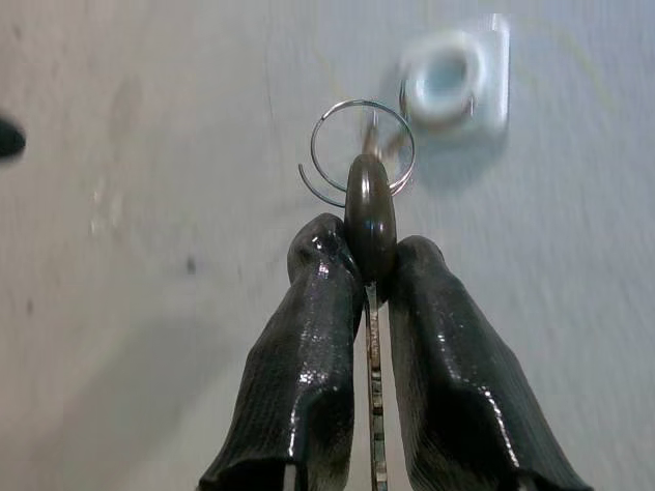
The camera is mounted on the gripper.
Query: Which has more distance from the camera: the point at (x=538, y=169) or the point at (x=356, y=84)?
Result: The point at (x=356, y=84).
Query: The point at (x=67, y=250) vs the point at (x=175, y=57), which is nearer the lens?
Result: The point at (x=175, y=57).
Query: How far do you reckon the point at (x=509, y=31) is from the point at (x=175, y=57)?
Result: 222 millimetres.
Query: Tell me which of the point at (x=452, y=362) and the point at (x=436, y=264) is more distant from the lens.
Result: The point at (x=436, y=264).
Query: Depth to the point at (x=509, y=31), please.
Result: 143 millimetres.
Query: For the log: distance between the point at (x=538, y=169) and the point at (x=436, y=264)?
Result: 74 millimetres.
